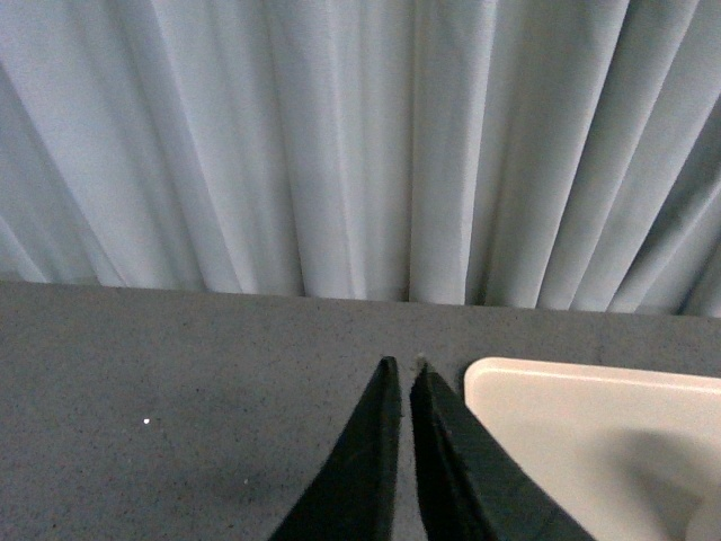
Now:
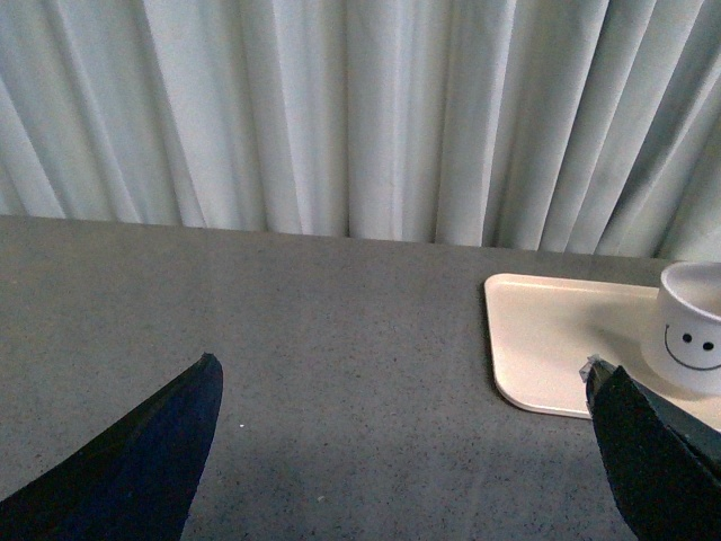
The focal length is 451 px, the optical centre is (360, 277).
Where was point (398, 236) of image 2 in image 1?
[362, 293]
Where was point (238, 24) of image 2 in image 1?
[126, 39]
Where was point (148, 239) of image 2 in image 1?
[53, 306]
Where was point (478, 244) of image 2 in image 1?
[461, 302]
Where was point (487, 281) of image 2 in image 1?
[468, 369]
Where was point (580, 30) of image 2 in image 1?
[590, 38]
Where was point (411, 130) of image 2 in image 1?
[368, 168]
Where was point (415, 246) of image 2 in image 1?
[380, 308]
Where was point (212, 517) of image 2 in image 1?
out of view
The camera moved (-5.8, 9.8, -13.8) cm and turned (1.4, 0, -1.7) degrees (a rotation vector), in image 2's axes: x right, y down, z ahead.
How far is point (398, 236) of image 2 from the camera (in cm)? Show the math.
Same point in image 1: (362, 293)
Lens distortion: small
Without the rotation = (362, 293) rotated by (-1.4, 0, 1.7) degrees = (361, 304)
Disparity in y = 304 − 236 = 68 px
Pixels from centre = 304 − 277 = 27 px
Depth = (focal length × move down − pixels from centre × move ahead) ÷ disparity = (451 × 9.8 − 27 × (-13.8)) ÷ 68 = (4419.8 − (-372.6)) ÷ 68 = 4792.4 ÷ 68 = 70.5 cm
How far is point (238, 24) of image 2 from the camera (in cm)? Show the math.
Same point in image 1: (126, 39)
Lens distortion: small
Without the rotation = (126, 39) rotated by (-1.4, 0, 1.7) degrees = (136, 46)
Disparity in x = 136 − 238 = -102 px
Pixels from centre = 136 − 360 = -224 px
Depth = (focal length × move right − pixels from centre × move ahead) ÷ disparity = (451 × (-5.8) − (-224) × (-13.8)) ÷ (-102) = (-2615.8 − 3091.2) ÷ (-102) = -5707 ÷ (-102) = 56.0 cm
